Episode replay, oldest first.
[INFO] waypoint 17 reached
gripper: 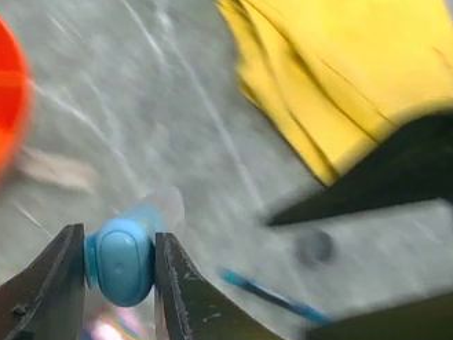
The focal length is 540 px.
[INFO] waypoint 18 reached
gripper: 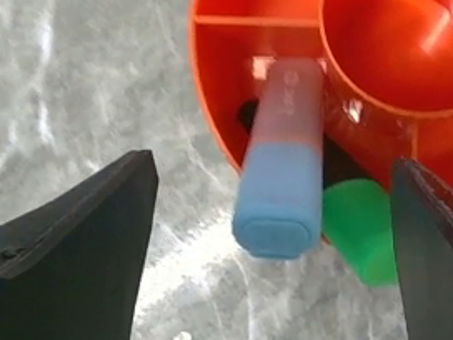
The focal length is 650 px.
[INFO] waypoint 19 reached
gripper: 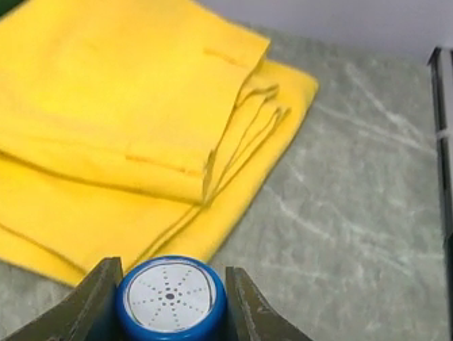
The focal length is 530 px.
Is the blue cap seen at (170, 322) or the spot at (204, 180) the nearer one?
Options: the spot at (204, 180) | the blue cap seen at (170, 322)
the blue cap seen at (170, 322)
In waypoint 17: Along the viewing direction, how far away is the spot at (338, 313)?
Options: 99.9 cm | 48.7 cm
48.7 cm
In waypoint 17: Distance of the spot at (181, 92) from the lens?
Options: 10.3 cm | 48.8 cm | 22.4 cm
48.8 cm
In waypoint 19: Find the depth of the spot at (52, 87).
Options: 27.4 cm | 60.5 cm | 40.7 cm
40.7 cm
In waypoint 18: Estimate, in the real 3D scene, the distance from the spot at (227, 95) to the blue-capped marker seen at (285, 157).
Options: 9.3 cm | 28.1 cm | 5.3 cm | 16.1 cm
5.3 cm
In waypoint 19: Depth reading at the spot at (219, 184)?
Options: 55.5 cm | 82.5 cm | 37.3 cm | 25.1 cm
37.3 cm
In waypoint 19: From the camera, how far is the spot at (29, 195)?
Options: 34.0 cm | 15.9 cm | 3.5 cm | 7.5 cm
34.0 cm
